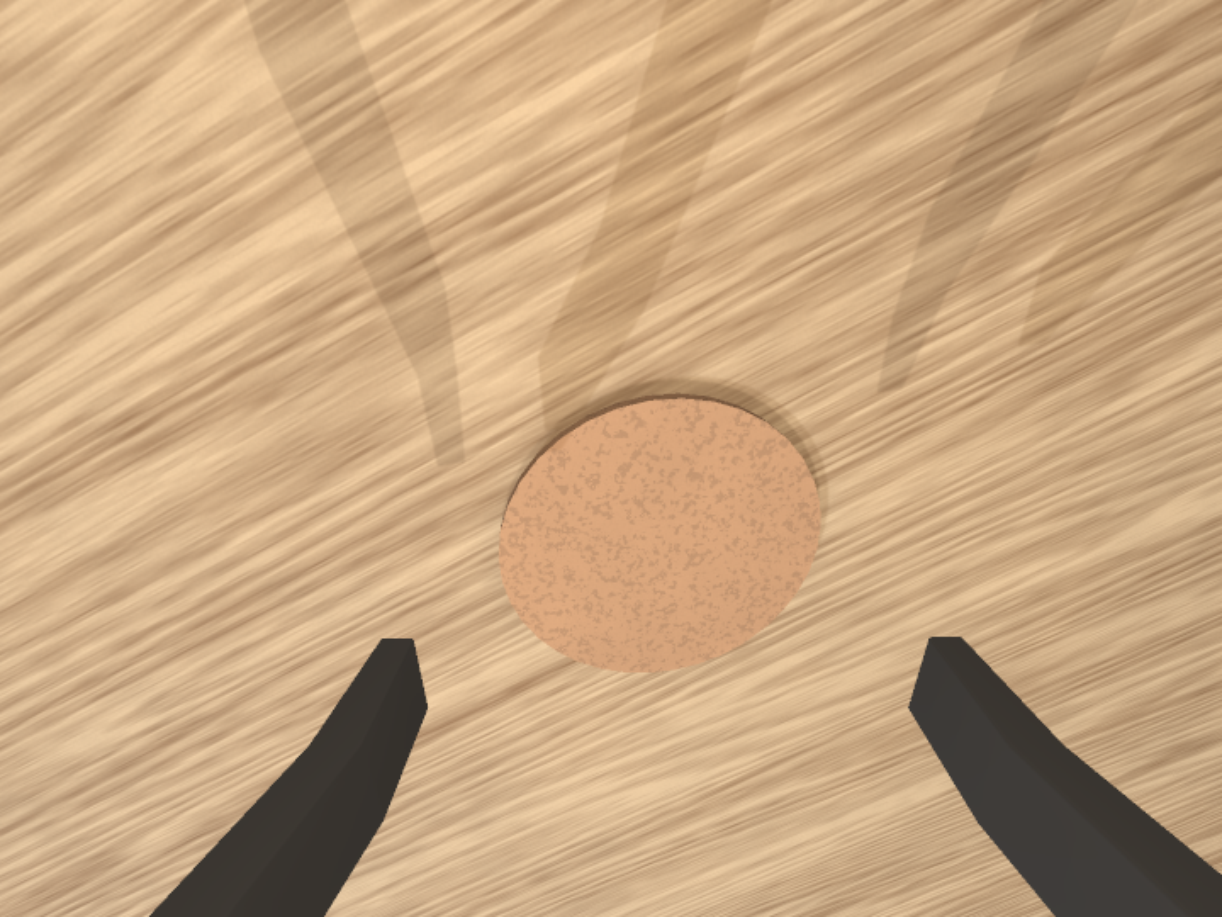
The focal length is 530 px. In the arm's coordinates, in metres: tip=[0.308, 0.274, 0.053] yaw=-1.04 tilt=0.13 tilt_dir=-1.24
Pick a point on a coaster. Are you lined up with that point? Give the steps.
Coaster: at (659, 534)
Spot straight below the gripper: (634, 550)
Offset right in the picture ~ 0.007 m
Offset up in the picture ~ 0.005 m
Picture right, in the arm's axes = (cos(yaw), sin(yaw)) = (cos(-1.04), sin(-1.04)) = (0.506, -0.862)
Picture up, in the arm's axes = (-sin(yaw), cos(yaw)) = (0.862, 0.506)
Move = offset right * picture right + offset up * picture up = 0.007 * (0.506, -0.862) + 0.005 * (0.862, 0.506) = (0.008, -0.004) m
Target = tip + move = (0.308, 0.274) + (0.008, -0.004) = (0.316, 0.270) m
Distance to move = sqrt(0.008**2 + (-0.004)**2) = 0.009 m
Lined up (within 0.02 m)? 0.009 < 0.02, so yes
